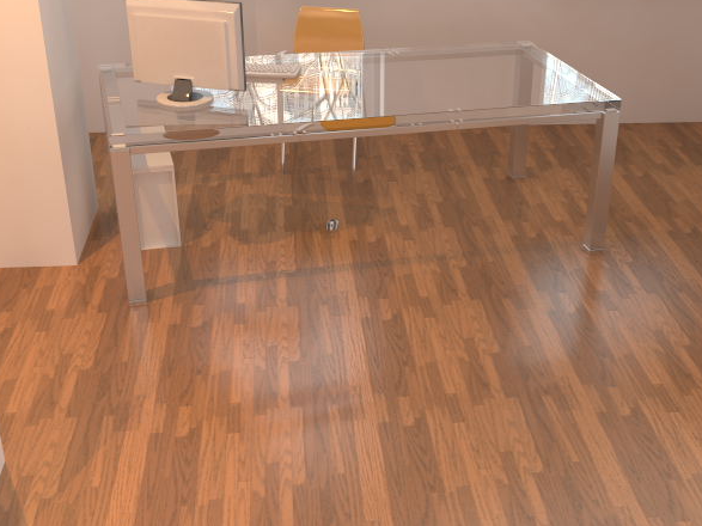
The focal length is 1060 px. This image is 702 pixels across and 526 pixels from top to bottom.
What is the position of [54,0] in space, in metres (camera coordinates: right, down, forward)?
(-1.28, -1.13, 4.78)

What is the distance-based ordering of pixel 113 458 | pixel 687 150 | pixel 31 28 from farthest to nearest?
pixel 687 150, pixel 31 28, pixel 113 458

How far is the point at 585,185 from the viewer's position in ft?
19.3

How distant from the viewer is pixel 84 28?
642cm

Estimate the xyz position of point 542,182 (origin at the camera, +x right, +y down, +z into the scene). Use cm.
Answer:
(107, -45, 592)

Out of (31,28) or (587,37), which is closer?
(31,28)

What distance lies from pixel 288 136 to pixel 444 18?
7.85ft

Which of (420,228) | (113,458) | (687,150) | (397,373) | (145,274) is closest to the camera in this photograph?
(113,458)

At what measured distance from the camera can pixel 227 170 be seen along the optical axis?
609 cm

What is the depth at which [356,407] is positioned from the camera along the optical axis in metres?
3.86

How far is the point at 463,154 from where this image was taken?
6.33 m

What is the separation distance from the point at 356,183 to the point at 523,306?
163cm

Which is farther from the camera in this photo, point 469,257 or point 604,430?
point 469,257

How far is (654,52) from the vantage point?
21.9 feet

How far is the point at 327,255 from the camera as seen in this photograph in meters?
5.06

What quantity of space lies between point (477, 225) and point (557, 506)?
227 cm

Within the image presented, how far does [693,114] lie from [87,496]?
4.95 m

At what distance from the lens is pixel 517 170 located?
595 cm

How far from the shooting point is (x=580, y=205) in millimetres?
5618

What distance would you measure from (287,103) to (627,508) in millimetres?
2332

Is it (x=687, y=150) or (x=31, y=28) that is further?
(x=687, y=150)

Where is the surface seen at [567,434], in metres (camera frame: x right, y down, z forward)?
(0.77, 0.61, 3.69)

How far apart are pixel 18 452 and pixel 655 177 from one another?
3874 millimetres
